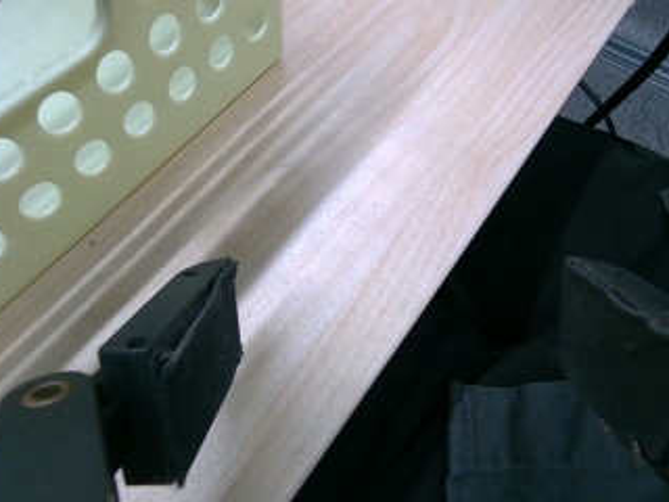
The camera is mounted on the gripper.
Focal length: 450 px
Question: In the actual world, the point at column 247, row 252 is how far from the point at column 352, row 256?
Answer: about 2.8 cm

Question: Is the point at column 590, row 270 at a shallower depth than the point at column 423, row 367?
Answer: yes

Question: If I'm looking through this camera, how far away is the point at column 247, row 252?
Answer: about 12.5 cm

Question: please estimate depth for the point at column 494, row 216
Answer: about 26.7 cm

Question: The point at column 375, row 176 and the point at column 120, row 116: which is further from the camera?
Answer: the point at column 375, row 176

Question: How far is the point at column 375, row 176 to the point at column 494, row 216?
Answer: about 15.5 cm

